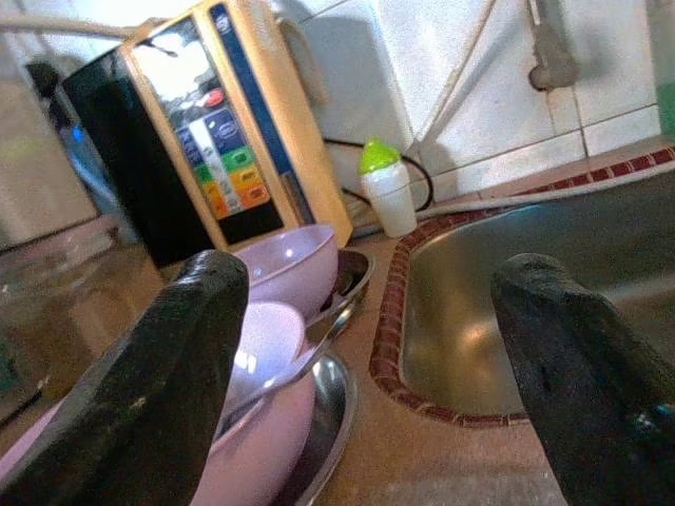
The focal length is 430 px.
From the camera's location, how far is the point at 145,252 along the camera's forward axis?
42.7cm

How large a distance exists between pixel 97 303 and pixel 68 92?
241mm

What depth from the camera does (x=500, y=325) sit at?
0.098 meters

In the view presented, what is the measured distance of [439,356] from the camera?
1.372ft

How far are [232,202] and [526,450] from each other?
0.359 m

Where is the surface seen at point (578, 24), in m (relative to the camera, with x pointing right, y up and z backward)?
(0.266, 0.254, -0.472)

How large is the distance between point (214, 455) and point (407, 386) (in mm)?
135

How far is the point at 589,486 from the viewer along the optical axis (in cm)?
6.8

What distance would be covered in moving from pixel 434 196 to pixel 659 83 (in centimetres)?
26.5

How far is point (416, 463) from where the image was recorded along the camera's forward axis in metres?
0.185

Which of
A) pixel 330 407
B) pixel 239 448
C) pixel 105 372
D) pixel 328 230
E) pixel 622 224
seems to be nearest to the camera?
pixel 105 372

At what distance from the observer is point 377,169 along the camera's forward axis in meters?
0.464

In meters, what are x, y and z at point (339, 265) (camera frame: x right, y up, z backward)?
(-0.001, -0.012, -0.396)

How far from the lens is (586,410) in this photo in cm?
6.6

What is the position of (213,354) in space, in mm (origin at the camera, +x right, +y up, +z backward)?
(-24, -19, -80)

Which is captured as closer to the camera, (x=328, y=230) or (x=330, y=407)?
(x=330, y=407)

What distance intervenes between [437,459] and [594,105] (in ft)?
1.581

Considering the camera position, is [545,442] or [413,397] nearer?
[545,442]

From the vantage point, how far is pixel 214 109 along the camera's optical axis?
41.6cm

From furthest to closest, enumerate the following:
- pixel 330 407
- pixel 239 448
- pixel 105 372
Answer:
1. pixel 330 407
2. pixel 239 448
3. pixel 105 372

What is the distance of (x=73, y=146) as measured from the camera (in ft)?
1.557

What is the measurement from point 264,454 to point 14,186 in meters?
0.326

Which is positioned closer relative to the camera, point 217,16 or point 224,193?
point 217,16
